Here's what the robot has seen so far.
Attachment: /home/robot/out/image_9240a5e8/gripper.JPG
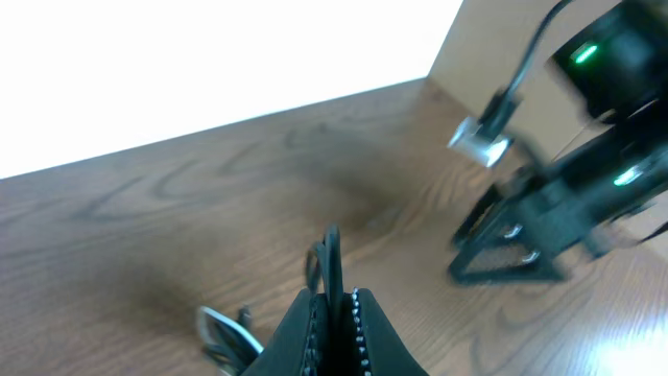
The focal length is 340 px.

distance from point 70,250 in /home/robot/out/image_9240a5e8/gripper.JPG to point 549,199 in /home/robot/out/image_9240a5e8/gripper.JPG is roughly 19.6 inches
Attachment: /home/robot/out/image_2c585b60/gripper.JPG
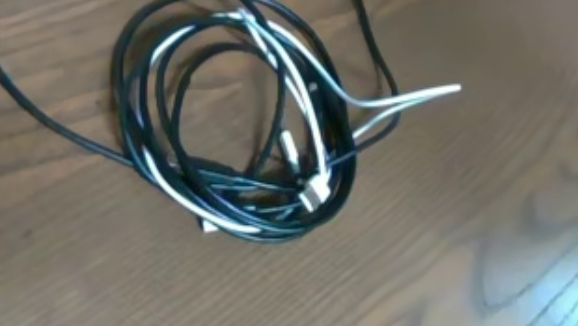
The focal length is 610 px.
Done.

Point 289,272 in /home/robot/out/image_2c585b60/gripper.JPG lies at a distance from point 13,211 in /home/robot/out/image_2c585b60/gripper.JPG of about 6.1 inches.
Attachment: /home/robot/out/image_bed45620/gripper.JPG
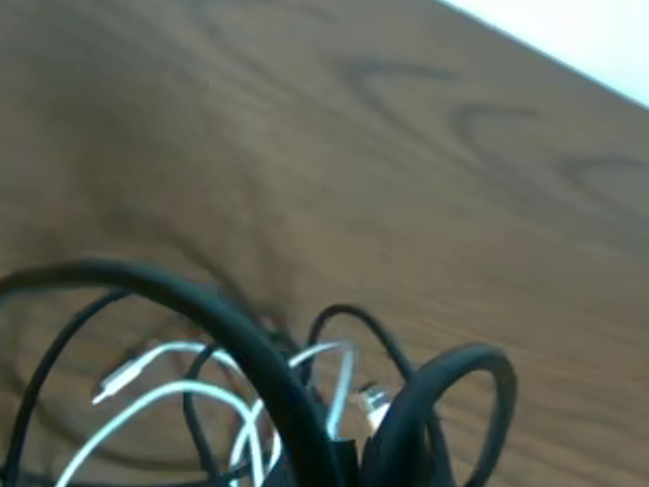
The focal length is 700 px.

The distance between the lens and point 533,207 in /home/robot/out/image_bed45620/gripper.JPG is 19.9 inches.
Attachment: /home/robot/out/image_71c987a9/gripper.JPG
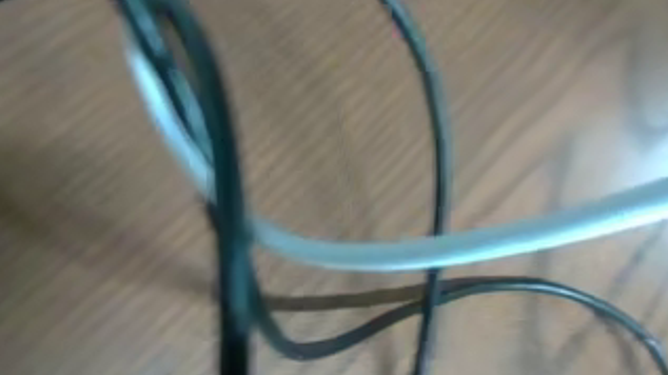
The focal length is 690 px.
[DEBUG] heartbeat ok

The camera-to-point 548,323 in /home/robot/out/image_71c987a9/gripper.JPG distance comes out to 10.7 inches.
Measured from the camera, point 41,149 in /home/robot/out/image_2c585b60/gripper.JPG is 11.8 inches away.
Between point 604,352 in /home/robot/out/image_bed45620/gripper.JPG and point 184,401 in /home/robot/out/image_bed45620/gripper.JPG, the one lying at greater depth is point 604,352 in /home/robot/out/image_bed45620/gripper.JPG.
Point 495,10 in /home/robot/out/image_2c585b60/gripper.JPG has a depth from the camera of 22.0 inches.
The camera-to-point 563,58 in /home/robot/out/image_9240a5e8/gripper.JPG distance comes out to 9.4 inches.
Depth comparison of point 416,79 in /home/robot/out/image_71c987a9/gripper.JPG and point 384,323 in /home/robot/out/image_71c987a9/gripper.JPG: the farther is point 416,79 in /home/robot/out/image_71c987a9/gripper.JPG.
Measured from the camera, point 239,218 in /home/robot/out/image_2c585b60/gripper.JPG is 12.9 inches away.
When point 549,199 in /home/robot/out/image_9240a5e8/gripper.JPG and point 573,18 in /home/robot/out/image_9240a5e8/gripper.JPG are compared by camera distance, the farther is point 573,18 in /home/robot/out/image_9240a5e8/gripper.JPG.
